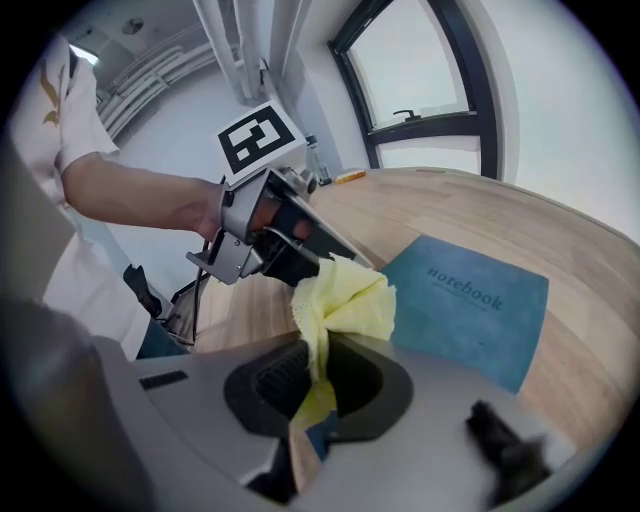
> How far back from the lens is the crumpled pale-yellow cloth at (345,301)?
10.7 cm
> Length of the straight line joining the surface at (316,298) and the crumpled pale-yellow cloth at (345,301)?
2.2 cm
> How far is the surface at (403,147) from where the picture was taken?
79.4 cm
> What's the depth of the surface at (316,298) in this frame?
10.2 cm
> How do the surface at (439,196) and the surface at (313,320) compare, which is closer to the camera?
the surface at (313,320)
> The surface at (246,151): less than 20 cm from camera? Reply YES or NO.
YES
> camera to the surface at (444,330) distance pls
8.3 cm
